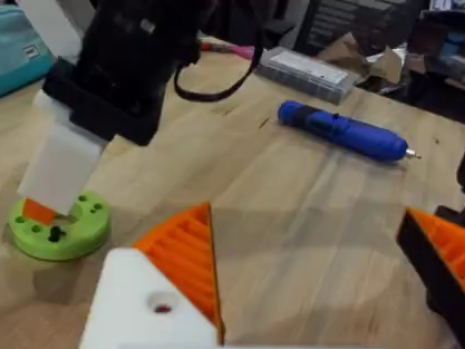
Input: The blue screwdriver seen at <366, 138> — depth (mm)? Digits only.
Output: 608
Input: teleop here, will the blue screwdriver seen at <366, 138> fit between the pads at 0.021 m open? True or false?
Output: False.
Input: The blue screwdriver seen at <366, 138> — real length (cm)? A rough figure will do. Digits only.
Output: 24
